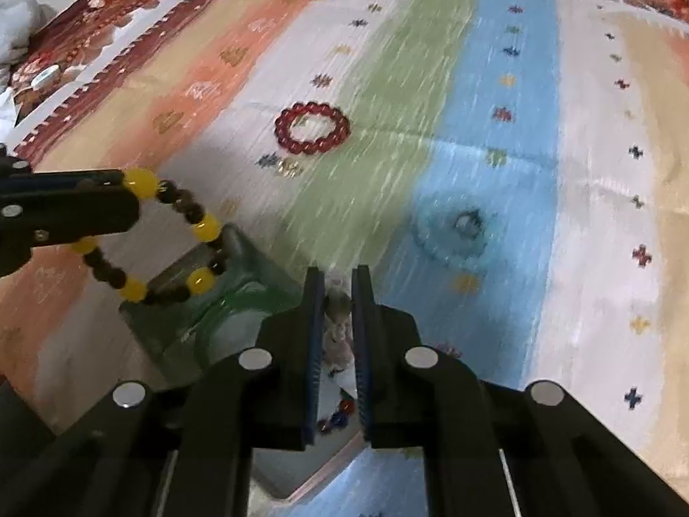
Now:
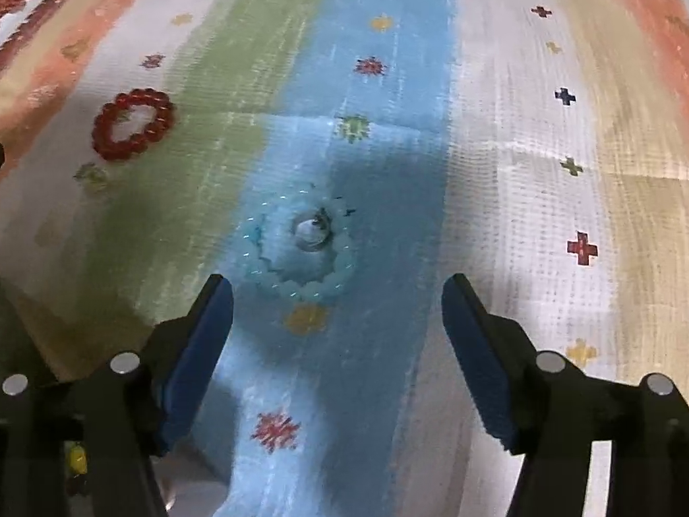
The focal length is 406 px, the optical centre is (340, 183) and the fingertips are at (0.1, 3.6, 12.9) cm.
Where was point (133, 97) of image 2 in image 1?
[310, 108]
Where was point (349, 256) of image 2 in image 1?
[494, 245]
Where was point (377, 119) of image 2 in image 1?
[510, 153]
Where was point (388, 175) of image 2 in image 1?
[519, 193]
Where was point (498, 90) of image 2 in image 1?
[589, 143]
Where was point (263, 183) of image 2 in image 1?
[431, 188]
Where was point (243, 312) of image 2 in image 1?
[420, 275]
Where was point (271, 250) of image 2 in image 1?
[440, 235]
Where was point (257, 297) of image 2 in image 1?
[431, 266]
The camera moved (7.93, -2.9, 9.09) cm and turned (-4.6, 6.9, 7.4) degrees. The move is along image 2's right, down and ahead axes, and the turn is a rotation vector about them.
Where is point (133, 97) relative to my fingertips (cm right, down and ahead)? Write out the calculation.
Match in image 1: (310, 108)
Lens distortion: too large to triangulate
Depth by eye: about 29.6 cm
Right of the camera: about -17.0 cm
Down from the camera: about -7.1 cm
Offset = (right, down, depth) - fingertips = (-17.0, -7.1, 29.6) - (0.1, 3.6, 12.9) = (-17.1, -10.7, 16.7) cm
Between the fingers? no
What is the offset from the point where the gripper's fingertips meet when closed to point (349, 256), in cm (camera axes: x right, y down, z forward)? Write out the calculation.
Match in image 1: (494, 245)
Lens distortion: too large to triangulate
Depth by eye: about 20.9 cm
Right of the camera = (x - centre x) * depth / focal length = (349 - 340) * 20.9 / 406 = 0.5 cm
Down from the camera = (y - centre y) * depth / focal length = (256 - 183) * 20.9 / 406 = 3.8 cm
Offset = (right, down, depth) - fingertips = (0.5, 3.8, 20.9) - (0.1, 3.6, 12.9) = (0.4, 0.2, 8.0) cm
Between the fingers? no
